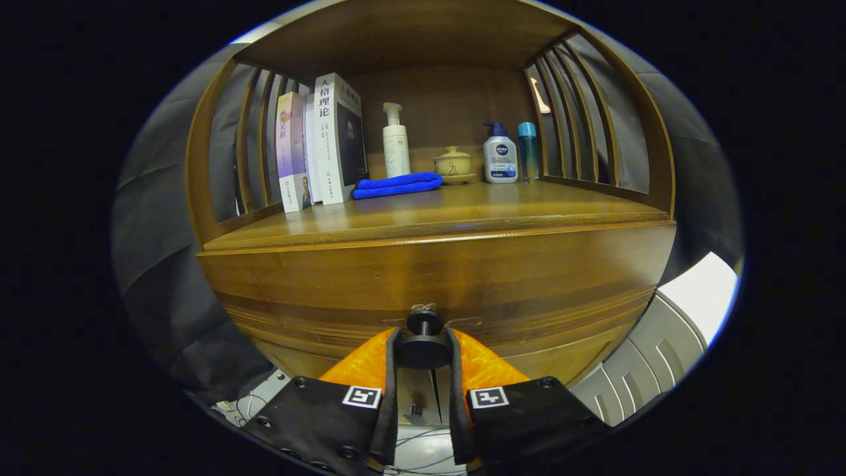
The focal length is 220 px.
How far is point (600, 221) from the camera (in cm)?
13.0
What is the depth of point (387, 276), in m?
0.141
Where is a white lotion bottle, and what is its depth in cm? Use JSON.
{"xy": [501, 155], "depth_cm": 34.4}
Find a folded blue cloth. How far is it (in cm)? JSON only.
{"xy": [396, 184], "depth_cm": 30.2}
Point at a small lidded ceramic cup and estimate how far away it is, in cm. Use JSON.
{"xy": [453, 164], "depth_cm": 35.1}
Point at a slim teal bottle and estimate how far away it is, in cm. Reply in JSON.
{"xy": [527, 151], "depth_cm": 33.9}
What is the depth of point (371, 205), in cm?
23.4
